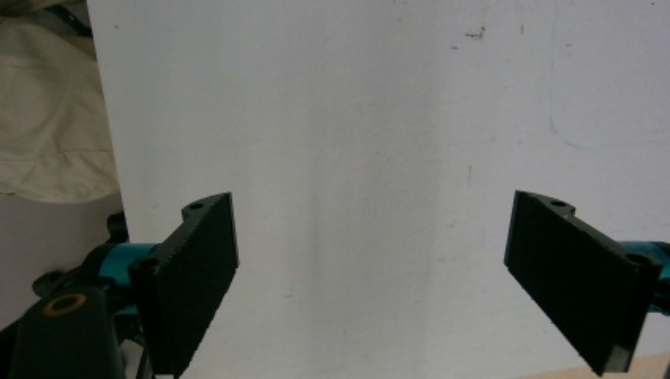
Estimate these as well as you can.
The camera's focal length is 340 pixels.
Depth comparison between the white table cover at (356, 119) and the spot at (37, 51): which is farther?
spot at (37, 51)
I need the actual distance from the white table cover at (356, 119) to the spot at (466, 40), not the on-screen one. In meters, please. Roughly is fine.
0.09
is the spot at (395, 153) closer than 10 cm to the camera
No
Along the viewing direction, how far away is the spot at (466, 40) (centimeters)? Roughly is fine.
23
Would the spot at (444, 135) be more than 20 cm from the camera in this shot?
Yes
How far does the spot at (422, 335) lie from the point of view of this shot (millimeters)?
269
